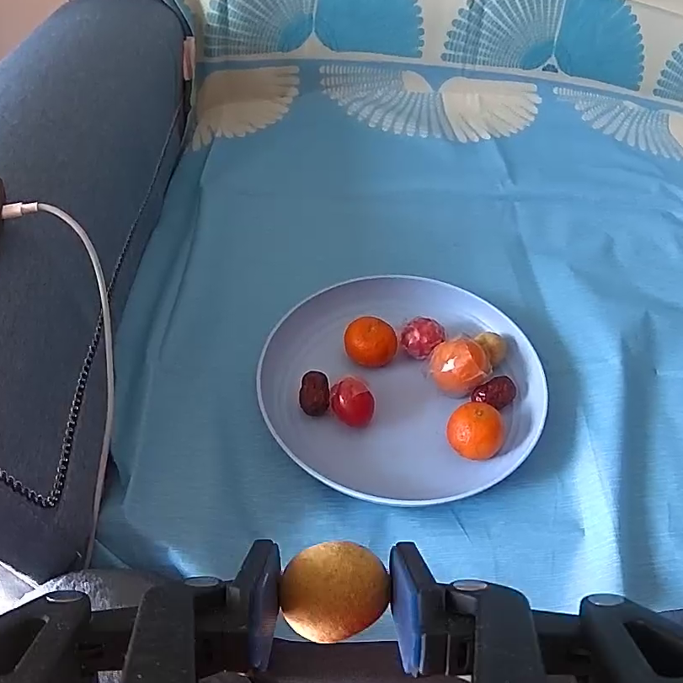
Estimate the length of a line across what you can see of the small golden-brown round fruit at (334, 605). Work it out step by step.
Actual size: about 2.2 cm
Endpoints: (334, 541), (334, 642)
Size in the image = 642 - 541 = 101 px
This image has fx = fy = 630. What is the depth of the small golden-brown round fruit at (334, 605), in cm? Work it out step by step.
Distance from the camera = focal length * actual size / size in the image = 630 * 2.2 / 101 = 13.7 cm
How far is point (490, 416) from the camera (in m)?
0.40
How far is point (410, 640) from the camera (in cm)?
10.9
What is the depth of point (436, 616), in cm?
10.6
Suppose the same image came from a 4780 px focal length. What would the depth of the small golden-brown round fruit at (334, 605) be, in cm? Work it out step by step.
Distance from the camera = focal length * actual size / size in the image = 4780 * 2.2 / 101 = 104.1 cm
